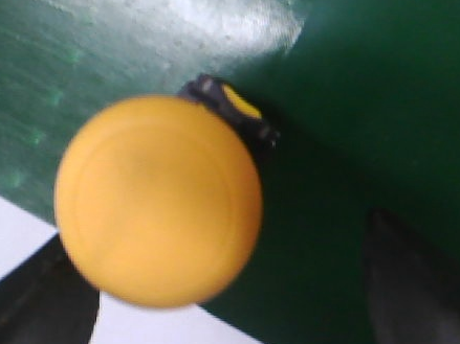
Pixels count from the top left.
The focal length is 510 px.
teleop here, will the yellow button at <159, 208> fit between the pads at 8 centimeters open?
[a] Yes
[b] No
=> a
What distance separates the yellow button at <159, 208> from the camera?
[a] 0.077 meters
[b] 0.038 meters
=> a
